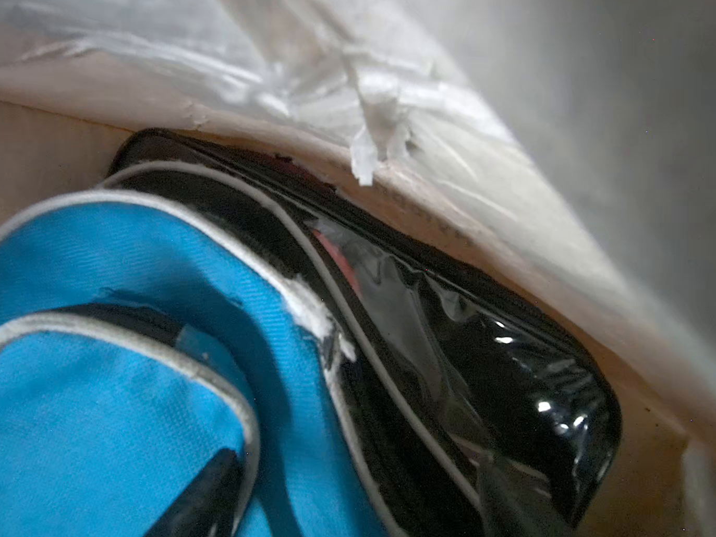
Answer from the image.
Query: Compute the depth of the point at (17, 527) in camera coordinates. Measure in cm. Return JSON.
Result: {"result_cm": 10.0}
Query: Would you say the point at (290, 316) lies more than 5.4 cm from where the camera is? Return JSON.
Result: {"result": true}
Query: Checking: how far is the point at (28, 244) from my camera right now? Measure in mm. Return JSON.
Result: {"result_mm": 113}
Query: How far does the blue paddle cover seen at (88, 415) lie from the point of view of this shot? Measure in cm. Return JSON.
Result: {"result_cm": 9.7}
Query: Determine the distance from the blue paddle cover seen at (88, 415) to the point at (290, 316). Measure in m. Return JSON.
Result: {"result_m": 0.063}
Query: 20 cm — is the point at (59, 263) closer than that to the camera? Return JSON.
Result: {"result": true}
